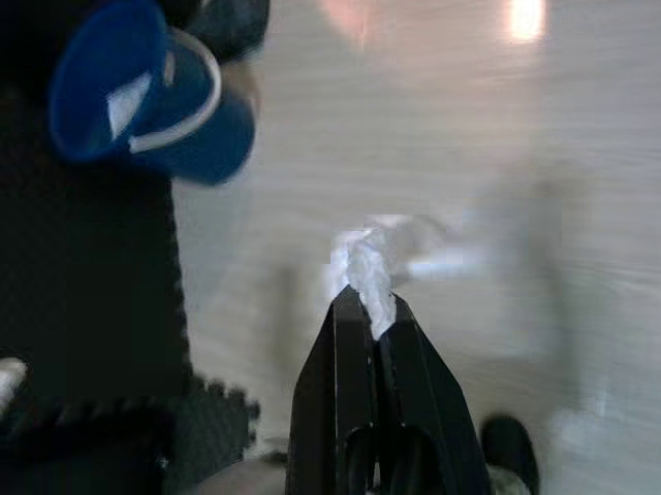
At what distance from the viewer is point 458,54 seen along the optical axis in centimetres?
82.0

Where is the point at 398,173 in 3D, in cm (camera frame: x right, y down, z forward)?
(13.1, -13.0, 79.9)

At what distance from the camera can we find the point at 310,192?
2.838 ft

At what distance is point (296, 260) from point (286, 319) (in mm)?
116

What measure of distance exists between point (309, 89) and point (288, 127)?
0.315ft

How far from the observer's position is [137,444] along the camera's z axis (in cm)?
85.6

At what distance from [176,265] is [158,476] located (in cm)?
46.2

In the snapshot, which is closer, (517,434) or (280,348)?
(517,434)

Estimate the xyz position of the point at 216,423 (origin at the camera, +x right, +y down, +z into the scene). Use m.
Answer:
(-0.231, 0.371, 0.854)

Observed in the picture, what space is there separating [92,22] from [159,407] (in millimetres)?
805

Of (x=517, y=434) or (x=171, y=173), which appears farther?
(x=171, y=173)

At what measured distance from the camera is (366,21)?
90.7cm

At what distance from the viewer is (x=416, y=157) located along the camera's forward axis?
796 millimetres

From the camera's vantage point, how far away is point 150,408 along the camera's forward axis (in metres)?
0.89

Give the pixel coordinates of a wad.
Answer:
(367, 265)

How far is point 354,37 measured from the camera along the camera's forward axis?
910 mm

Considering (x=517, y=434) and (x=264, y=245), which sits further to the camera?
(x=264, y=245)

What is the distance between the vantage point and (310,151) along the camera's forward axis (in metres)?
0.89
